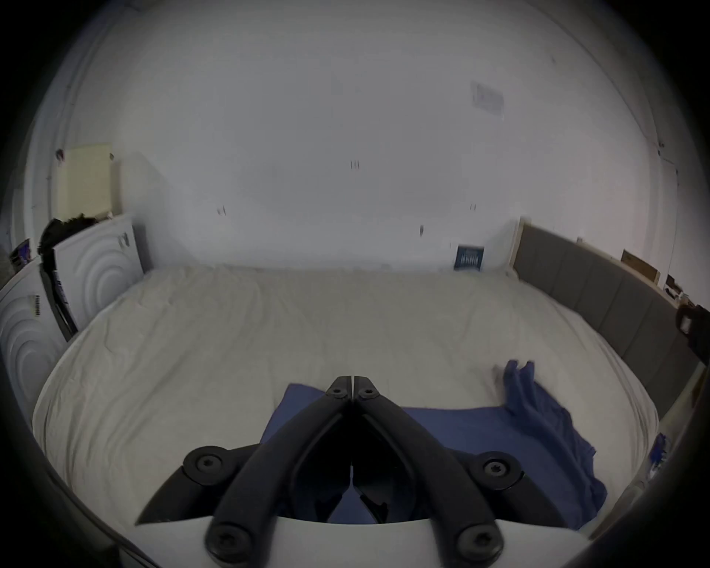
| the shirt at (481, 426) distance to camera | 28 cm |
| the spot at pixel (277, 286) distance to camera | 72 cm |
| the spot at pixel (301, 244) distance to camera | 95 cm |
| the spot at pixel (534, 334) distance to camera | 49 cm |
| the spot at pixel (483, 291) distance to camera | 76 cm |
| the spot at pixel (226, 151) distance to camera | 73 cm |
